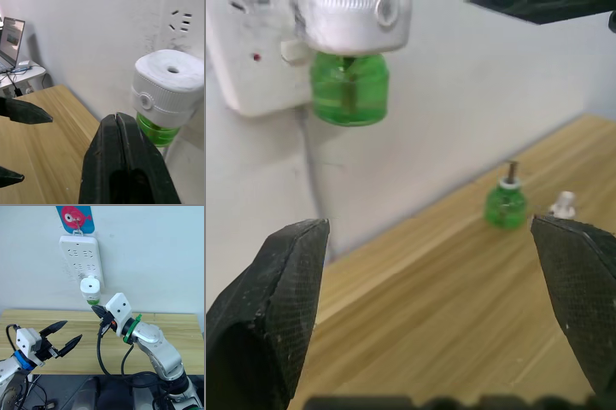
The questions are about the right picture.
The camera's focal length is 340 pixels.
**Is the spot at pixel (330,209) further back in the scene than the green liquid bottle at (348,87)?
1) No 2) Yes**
2)

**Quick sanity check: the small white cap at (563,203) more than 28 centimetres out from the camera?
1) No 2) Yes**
2)

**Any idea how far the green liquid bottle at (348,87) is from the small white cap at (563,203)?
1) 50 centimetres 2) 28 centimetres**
2)

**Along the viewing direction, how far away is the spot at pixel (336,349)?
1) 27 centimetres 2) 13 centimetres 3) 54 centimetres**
1)

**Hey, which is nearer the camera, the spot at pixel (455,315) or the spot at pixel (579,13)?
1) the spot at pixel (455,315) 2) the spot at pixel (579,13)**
2)

